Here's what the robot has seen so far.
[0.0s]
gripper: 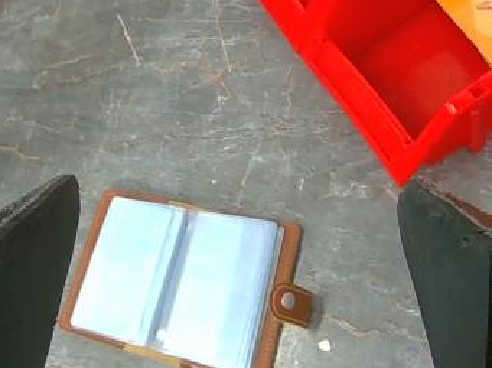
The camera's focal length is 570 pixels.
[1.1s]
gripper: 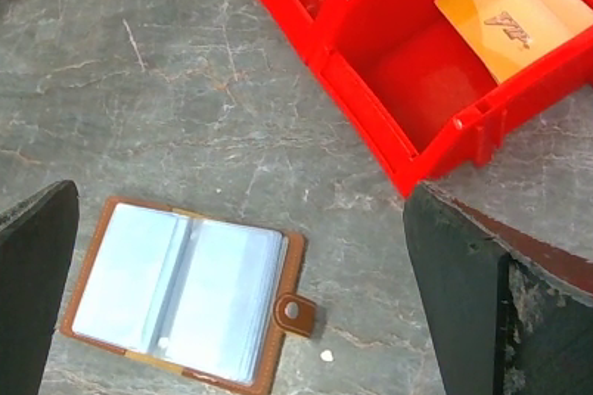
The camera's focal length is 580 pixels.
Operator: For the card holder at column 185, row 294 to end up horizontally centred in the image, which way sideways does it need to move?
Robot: right
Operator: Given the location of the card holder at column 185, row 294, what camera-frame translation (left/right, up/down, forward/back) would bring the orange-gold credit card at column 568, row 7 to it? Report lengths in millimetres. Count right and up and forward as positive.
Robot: [-245, -186, +21]
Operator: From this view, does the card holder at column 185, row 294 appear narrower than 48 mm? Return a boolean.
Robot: false
